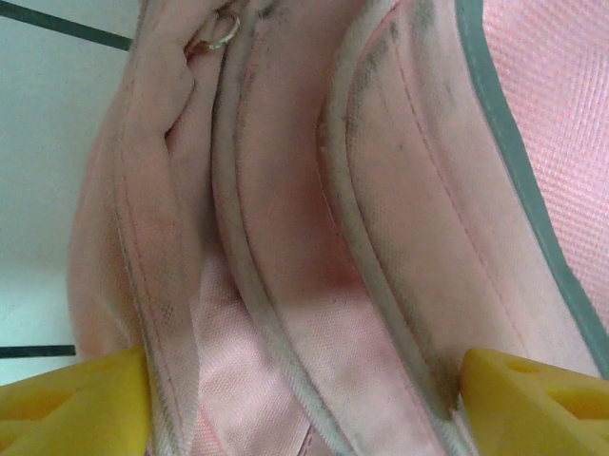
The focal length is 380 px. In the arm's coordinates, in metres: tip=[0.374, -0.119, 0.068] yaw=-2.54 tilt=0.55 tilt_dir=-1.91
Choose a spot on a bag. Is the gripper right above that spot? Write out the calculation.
Bag: at (314, 216)
Spot straight below the gripper: (286, 345)
Offset right in the image ≈ 0.012 m
Offset up in the image ≈ 0.035 m
Image right, in the arm's axes = (cos(yaw), sin(yaw)) = (cos(-2.54), sin(-2.54)) = (-0.824, -0.566)
Image up, in the arm's axes = (-sin(yaw), cos(yaw)) = (0.566, -0.824)
Move = offset right * image right + offset up * image up = 0.012 * (-0.824, -0.566) + 0.035 * (0.566, -0.824) = (0.010, -0.036) m
Goal = tip + move = (0.374, -0.119) + (0.010, -0.036) = (0.384, -0.155) m
Distance to move = sqrt(0.010^2 + (-0.036)^2) = 0.037 m
Lined up (within 0.02 m)? 0.037 >= 0.02, so no
